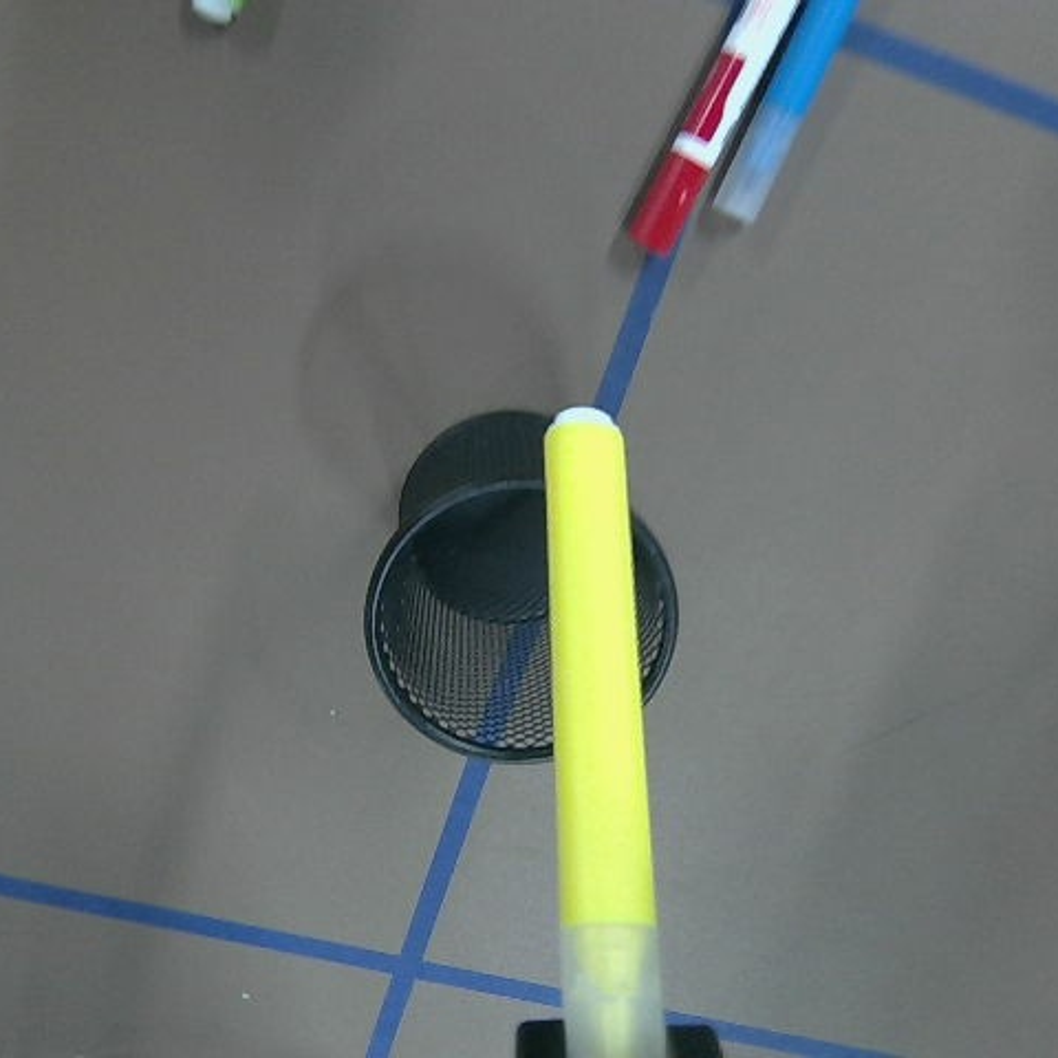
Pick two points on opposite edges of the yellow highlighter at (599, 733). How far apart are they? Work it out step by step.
Actual size ~ 1.4 cm
Edges: (554, 737), (642, 731)
Apparent size = sqrt((642 - 554)**2 + (737 - 731)**2) = 88 px
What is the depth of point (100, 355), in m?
0.355
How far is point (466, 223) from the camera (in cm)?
34.8
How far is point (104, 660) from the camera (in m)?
0.391
